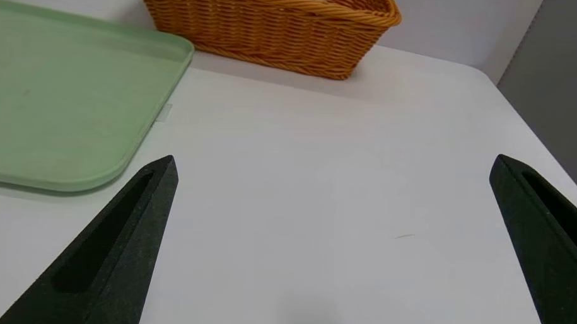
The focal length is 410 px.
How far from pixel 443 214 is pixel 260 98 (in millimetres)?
201

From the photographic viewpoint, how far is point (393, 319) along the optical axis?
0.224 meters

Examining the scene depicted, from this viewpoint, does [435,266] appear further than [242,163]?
No

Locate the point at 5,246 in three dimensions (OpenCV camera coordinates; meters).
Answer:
(-0.150, 0.045, 0.217)

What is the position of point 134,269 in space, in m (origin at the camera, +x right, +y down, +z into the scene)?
(-0.033, 0.023, 0.086)

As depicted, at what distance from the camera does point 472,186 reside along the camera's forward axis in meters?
0.350

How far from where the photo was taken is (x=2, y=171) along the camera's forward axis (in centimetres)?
25.8

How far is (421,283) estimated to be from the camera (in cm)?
24.8

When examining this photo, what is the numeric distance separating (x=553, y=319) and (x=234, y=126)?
29.7 cm

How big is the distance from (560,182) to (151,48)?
436 millimetres

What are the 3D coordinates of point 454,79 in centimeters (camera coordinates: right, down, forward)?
(22.7, -11.3, 56.1)

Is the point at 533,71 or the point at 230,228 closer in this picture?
the point at 230,228

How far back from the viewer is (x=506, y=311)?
0.797 feet

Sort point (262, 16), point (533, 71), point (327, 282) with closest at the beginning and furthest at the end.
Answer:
point (327, 282), point (262, 16), point (533, 71)

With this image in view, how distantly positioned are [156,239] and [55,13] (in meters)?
0.445

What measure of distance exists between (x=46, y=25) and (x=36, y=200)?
27.1 cm

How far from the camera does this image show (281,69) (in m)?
0.473

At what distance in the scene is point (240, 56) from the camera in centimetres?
46.7

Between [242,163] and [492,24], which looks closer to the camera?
[242,163]

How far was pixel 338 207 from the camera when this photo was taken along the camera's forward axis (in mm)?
294

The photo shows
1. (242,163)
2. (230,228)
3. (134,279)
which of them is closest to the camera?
(134,279)

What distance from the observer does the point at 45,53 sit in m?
0.389

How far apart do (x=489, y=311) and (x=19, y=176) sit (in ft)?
0.976
